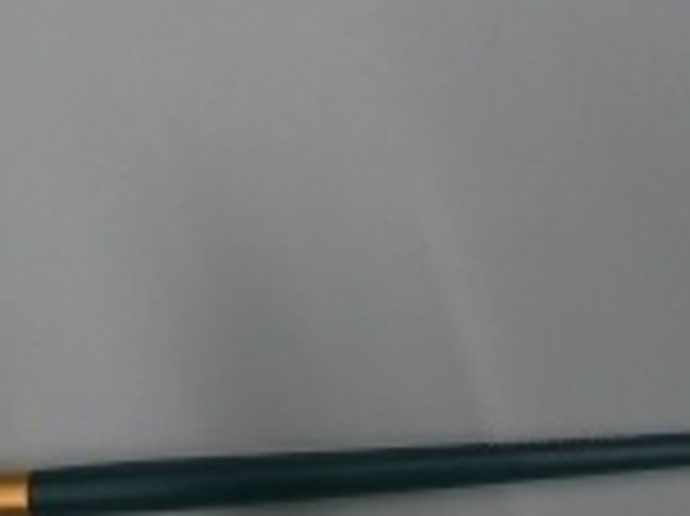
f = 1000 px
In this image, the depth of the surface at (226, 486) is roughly 156 mm.
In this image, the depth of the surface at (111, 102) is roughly 168 mm.
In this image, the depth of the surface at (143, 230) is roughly 165 mm.
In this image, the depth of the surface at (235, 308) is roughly 164 mm.
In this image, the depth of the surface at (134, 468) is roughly 158 mm.
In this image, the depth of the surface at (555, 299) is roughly 166 mm.
